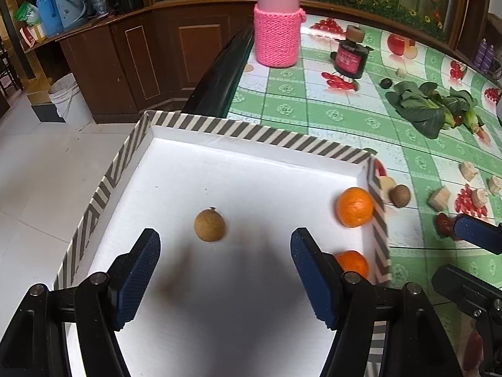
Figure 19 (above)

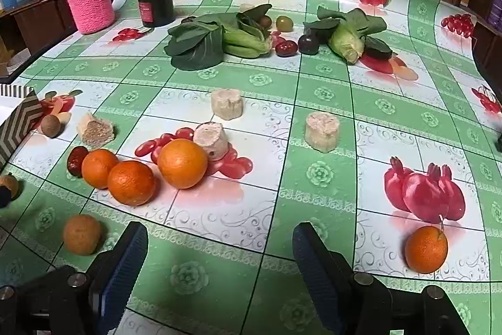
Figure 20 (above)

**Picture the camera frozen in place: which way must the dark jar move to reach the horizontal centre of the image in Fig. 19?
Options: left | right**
left

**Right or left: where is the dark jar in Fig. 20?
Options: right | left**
left

